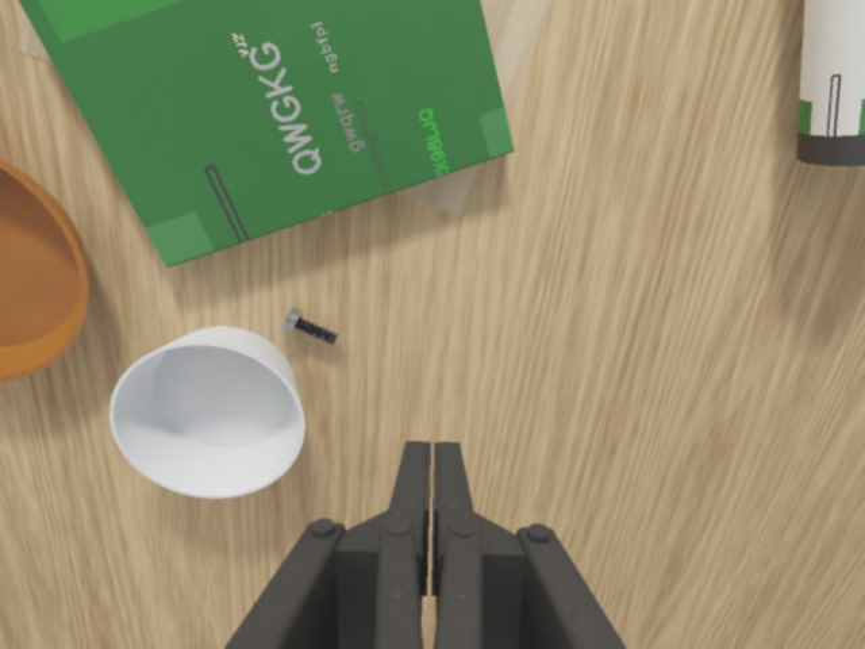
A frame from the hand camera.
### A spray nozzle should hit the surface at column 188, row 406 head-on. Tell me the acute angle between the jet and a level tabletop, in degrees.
90°

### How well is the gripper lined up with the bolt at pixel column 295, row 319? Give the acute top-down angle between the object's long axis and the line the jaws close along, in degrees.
29°

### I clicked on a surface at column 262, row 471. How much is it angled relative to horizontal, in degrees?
77°

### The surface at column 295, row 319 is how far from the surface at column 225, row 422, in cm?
8.6 centimeters

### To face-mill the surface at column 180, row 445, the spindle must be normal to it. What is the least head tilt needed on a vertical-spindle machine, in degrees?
76°

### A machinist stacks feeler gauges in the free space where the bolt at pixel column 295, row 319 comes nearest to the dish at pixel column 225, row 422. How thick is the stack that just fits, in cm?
1.3 centimeters

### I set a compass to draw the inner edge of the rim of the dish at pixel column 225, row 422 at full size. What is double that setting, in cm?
9.7 centimeters

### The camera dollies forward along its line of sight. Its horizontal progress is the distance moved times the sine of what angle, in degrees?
25°

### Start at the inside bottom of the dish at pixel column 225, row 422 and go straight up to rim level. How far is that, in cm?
3.4 centimeters

